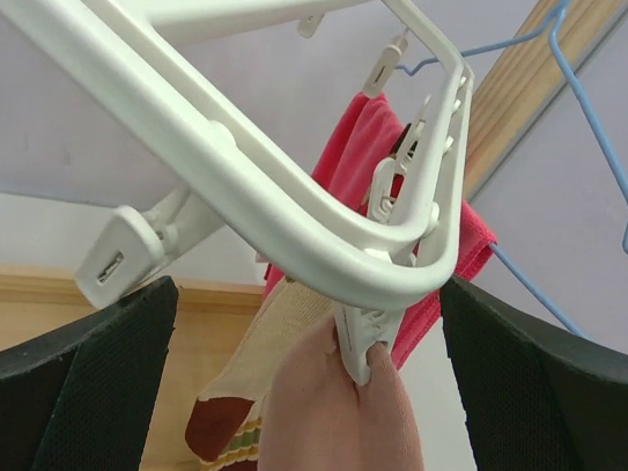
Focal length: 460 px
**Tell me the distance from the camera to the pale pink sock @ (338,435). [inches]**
6.6 in

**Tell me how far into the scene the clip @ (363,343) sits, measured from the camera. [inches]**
5.9 in

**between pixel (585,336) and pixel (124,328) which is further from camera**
Pixel (585,336)

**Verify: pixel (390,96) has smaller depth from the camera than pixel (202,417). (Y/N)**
N

